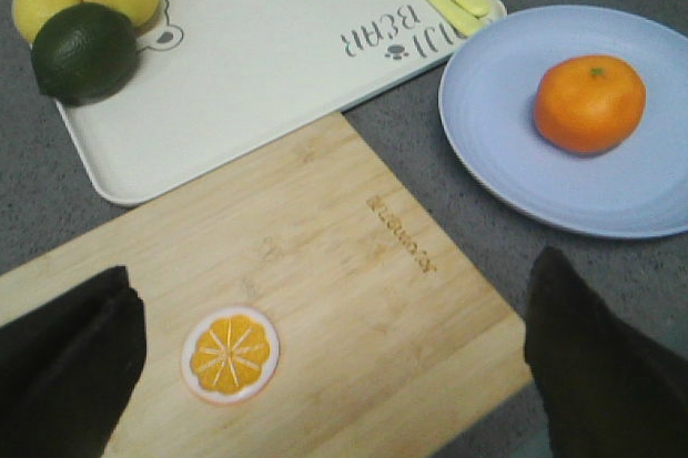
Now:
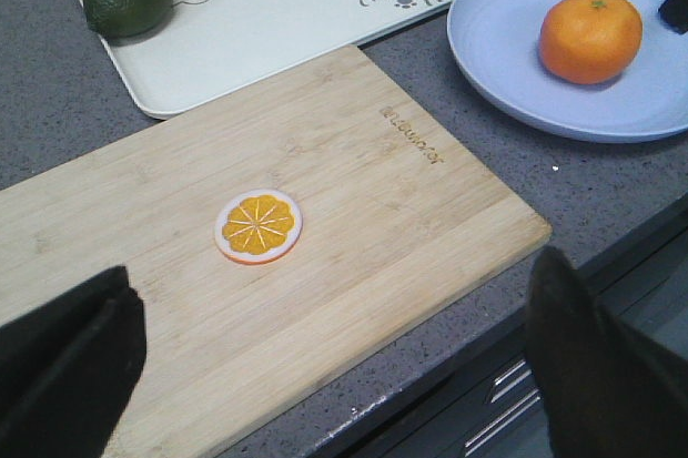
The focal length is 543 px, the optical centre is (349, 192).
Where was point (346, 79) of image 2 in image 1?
[329, 157]
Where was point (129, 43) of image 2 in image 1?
[87, 103]
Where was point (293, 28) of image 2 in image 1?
[271, 84]
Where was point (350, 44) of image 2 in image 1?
[334, 112]
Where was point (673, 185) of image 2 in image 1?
[684, 300]
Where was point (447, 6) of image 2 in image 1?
[442, 61]
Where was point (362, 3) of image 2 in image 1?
[348, 53]
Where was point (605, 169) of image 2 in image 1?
[611, 276]
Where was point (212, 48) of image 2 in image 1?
[181, 109]
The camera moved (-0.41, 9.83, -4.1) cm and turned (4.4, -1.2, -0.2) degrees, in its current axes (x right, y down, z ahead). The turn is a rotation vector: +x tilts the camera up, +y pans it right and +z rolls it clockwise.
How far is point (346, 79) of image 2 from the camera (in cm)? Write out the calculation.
Same point in image 1: (329, 157)
Lens distortion: small
With the camera's turn undone = (329, 157) rotated by (-4.4, 1.2, 0.2) degrees = (340, 199)
Disparity in y = 199 − 79 = 120 px
Pixels from centre = 199 − 192 = 7 px
Depth = (focal length × move down − pixels from centre × move ahead) / disparity = (543 × 9.83 − 7 × (-4.1)) / 120 = (5337.69 − (-28.7)) / 120 = 5366.39 / 120 = 44.7 cm
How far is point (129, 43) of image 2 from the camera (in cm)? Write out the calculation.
Same point in image 1: (87, 103)
Lens distortion: small
With the camera's turn undone = (87, 103) rotated by (-4.4, 1.2, 0.2) degrees = (104, 145)
Disparity in y = 145 − 43 = 102 px
Pixels from centre = 145 − 192 = -47 px
Depth = (focal length × move down − pixels from centre × move ahead) / disparity = (543 × 9.83 − (-47) × (-4.1)) / 102 = (5337.69 − 192.7) / 102 = 5144.99 / 102 = 50.4 cm
